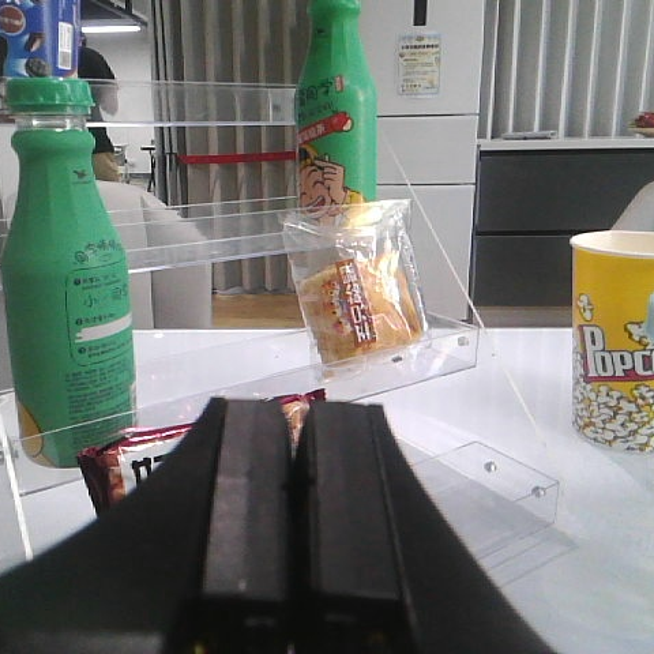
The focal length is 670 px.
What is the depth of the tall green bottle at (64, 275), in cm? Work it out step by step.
Real size ≈ 18.8 cm
Endpoints: (45, 78), (82, 447)
Size in pixels = √((82 - 45)² + (447 - 78)²) = 371 px
Distance from the camera = focal length · real size / size in pixels = 670 · 18.8 / 371 = 34.0 cm
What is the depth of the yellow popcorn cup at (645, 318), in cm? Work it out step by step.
Real size ≈ 19.7 cm
Endpoints: (640, 451), (649, 232)
Size in pixels = √((649 - 640)² + (451 - 232)²) = 219 px
Distance from the camera = focal length · real size / size in pixels = 670 · 19.7 / 219 = 60.3 cm
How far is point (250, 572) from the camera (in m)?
0.07
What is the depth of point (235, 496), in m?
0.09
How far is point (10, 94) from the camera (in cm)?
33.0
